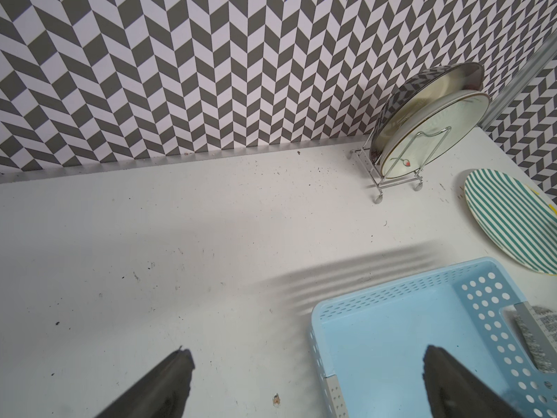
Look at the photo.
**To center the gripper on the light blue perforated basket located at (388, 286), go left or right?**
Right

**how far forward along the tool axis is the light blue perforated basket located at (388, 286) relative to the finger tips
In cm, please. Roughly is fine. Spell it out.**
Sixteen centimetres

